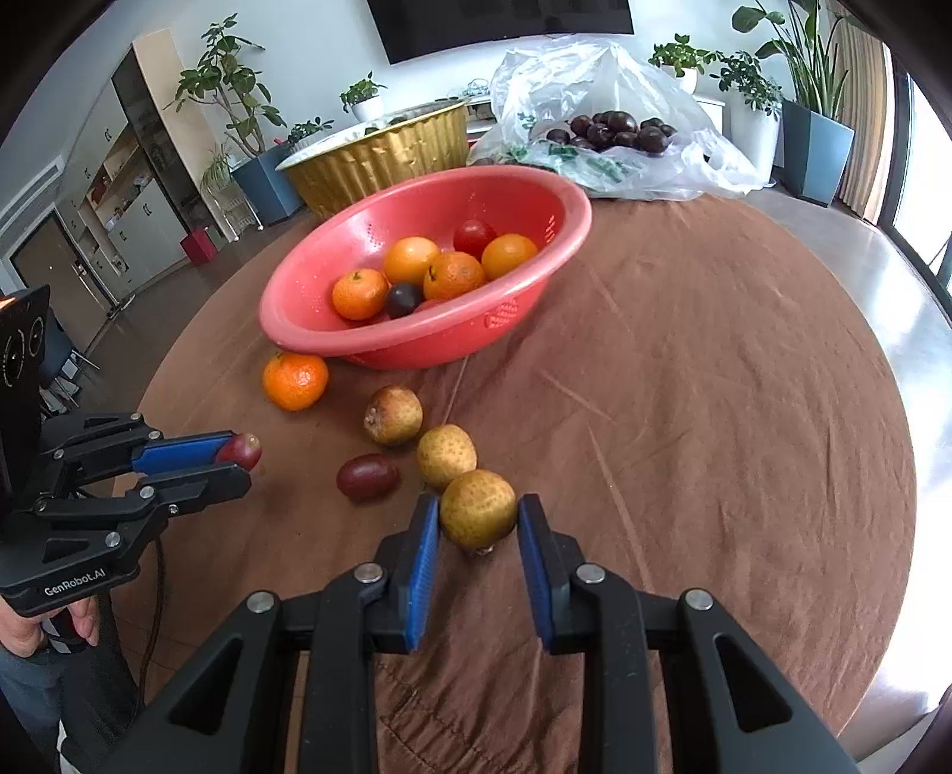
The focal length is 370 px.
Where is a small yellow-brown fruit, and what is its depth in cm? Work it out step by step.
Position in the image: (477, 503)
Edge pixels: (449, 538), (506, 481)
Apparent size = sqrt((506 - 449)**2 + (538 - 481)**2) = 81 px
True size ~ 2.7 cm
Distance = focal length * true size / apparent size = 370 * 2.7 / 81 = 12.3 cm
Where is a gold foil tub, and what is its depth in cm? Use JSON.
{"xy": [351, 165], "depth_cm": 27.6}
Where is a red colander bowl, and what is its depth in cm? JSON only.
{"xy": [536, 205], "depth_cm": 20.1}
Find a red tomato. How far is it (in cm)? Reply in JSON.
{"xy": [474, 232], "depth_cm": 22.3}
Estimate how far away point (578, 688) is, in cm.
9.6
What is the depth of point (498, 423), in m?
0.166
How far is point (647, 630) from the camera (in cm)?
6.4
